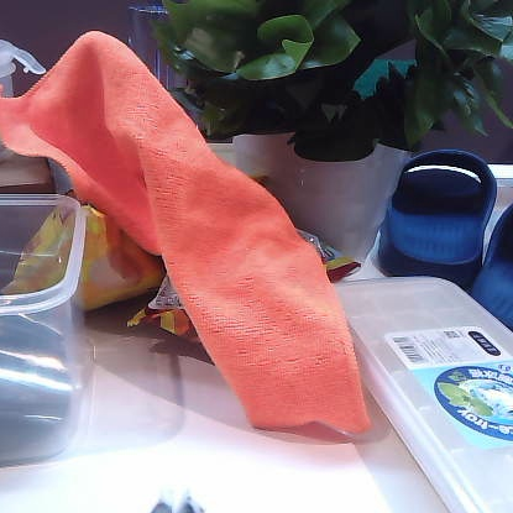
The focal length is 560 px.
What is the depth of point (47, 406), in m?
0.295
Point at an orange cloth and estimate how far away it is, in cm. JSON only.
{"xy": [216, 247], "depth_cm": 33.5}
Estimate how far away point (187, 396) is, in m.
0.357
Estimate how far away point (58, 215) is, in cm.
38.0
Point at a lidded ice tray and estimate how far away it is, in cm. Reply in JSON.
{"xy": [476, 422], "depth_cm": 29.4}
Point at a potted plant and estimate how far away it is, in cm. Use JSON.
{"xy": [340, 74], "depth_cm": 35.0}
